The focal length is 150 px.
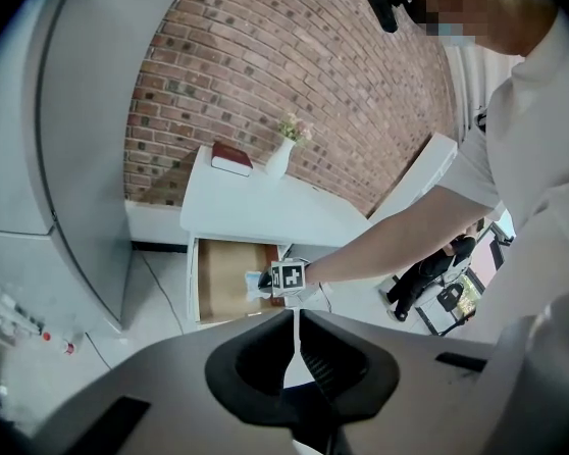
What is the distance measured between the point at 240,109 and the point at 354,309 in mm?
2078

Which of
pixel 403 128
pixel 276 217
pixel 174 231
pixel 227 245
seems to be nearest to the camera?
pixel 276 217

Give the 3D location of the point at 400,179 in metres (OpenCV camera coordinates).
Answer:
(1.547, -0.681, 1.706)

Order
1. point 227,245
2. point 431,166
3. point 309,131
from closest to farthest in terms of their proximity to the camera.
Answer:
point 227,245, point 309,131, point 431,166

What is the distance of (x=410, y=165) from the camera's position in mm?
1595

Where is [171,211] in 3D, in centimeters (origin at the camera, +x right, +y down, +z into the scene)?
(-73.4, -10.9, 89.4)

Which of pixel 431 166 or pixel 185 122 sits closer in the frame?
pixel 185 122

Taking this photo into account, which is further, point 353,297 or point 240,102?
point 353,297

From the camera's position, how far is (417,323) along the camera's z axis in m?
1.878

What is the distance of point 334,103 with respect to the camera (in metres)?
0.844

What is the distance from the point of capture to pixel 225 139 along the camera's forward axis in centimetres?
79.0

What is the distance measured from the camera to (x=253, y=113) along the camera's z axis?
0.749 meters

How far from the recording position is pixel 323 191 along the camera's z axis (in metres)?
1.271

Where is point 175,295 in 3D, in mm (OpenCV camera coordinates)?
(-729, 437, 862)

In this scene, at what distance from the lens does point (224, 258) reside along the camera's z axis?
23.04 inches

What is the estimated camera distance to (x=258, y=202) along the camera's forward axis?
55.6cm

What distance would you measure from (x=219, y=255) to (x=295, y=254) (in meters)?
0.991

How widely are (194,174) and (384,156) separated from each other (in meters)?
1.693

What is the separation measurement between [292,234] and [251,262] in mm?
250

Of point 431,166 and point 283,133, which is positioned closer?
point 283,133

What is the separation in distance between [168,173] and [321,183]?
1.140 metres

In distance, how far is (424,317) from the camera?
205.8cm

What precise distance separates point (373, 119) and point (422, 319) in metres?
3.563
